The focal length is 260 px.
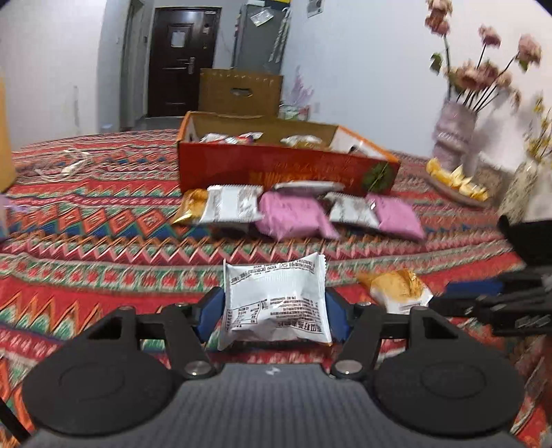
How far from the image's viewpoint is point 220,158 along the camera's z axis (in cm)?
29.3

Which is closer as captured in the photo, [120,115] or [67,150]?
[67,150]

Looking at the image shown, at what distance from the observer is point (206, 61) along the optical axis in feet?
12.144

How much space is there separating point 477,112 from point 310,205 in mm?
713

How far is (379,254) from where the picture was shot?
0.268 meters

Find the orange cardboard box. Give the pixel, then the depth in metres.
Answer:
(286, 165), 0.320 metres

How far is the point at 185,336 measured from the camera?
7.5 cm

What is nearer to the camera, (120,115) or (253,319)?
(253,319)

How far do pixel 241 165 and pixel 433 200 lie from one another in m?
0.387

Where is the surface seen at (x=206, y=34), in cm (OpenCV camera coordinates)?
(-117.0, -337.6, 339.6)

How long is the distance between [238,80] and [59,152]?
907 mm

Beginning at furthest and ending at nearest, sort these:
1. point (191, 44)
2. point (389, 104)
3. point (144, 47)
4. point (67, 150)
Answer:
1. point (191, 44)
2. point (144, 47)
3. point (389, 104)
4. point (67, 150)

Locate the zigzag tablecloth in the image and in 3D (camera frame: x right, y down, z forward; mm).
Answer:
(86, 241), at (-188, 12, 208)

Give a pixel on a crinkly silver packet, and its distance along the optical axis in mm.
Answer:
[274,299], 141 mm

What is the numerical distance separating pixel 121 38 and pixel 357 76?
9.397 ft

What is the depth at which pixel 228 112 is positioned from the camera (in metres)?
1.101

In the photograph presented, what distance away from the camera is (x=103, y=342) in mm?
60

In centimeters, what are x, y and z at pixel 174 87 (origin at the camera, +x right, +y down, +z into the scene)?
(-175.4, -251.0, 380.7)

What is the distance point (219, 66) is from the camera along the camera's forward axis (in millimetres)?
3841

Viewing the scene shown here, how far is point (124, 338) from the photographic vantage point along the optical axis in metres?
0.069
